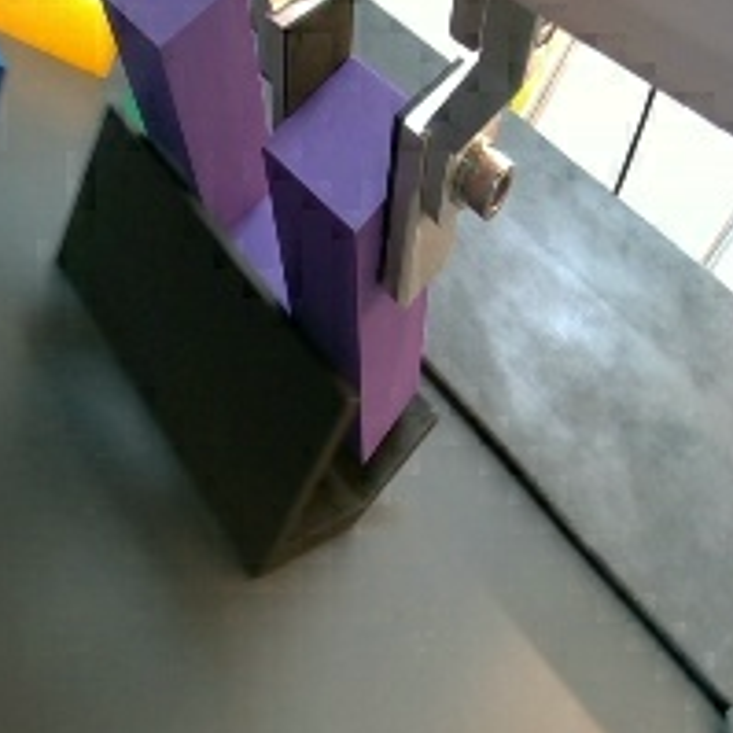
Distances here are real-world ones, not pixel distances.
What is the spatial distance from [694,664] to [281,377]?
0.921 feet

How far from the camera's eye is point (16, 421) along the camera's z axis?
0.141 m

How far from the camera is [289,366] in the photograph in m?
0.153

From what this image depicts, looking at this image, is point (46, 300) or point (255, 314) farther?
point (46, 300)

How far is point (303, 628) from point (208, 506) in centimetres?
3.8

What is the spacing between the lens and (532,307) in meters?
0.405

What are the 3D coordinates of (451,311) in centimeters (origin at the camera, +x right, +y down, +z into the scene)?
(5.7, -2.9, 40.1)

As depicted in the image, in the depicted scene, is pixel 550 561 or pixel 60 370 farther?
pixel 550 561

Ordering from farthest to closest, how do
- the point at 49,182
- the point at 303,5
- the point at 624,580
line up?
the point at 624,580, the point at 49,182, the point at 303,5

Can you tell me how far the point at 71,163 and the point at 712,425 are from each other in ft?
1.272

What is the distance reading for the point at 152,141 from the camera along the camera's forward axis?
176 mm

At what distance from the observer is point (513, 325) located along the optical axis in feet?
1.308

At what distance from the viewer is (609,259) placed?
0.425m

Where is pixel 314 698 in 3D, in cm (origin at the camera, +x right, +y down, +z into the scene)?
(-1.3, 6.2, 14.6)

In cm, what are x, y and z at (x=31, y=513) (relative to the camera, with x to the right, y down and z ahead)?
(-7.7, 2.5, 12.7)

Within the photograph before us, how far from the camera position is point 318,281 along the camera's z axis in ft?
0.460

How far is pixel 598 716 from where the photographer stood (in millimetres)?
232

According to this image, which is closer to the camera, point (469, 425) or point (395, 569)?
point (395, 569)

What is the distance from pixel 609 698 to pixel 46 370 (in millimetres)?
233

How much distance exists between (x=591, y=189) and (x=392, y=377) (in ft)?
1.111

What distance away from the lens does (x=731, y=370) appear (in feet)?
1.289

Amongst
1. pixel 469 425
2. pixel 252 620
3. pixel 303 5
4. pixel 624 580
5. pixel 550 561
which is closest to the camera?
pixel 303 5

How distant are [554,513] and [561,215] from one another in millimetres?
178
